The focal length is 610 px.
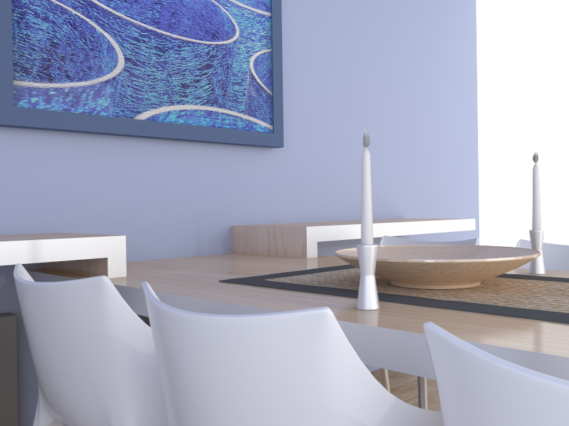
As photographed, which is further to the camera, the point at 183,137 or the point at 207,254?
the point at 207,254

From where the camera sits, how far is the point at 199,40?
248 cm

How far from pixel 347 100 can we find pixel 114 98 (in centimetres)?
139

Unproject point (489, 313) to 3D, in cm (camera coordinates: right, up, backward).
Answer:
(37, -18, -108)

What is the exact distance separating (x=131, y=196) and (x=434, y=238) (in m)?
2.11

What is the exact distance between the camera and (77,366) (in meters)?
1.23

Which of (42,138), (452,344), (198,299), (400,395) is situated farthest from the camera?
(400,395)

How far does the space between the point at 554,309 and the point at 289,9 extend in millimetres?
2209

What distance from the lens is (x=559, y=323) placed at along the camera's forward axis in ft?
3.24

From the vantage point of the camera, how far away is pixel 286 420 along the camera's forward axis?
79cm

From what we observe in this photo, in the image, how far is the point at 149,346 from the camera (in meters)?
1.22

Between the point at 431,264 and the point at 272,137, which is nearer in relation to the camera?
the point at 431,264

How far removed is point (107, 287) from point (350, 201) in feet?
7.18

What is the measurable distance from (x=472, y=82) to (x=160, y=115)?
2.55 meters

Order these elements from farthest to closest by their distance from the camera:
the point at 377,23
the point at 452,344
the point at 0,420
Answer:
the point at 377,23, the point at 0,420, the point at 452,344

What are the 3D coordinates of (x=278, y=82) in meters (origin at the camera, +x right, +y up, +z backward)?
(-0.03, 0.60, -2.78)

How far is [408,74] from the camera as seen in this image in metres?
3.60

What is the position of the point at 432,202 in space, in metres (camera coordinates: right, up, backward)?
(0.93, 0.07, -3.77)

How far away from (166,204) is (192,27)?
72 cm

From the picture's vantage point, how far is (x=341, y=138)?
3.18 m

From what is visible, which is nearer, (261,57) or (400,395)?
(261,57)

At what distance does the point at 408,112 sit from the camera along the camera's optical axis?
3.60 m

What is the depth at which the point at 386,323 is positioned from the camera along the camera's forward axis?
3.35 ft
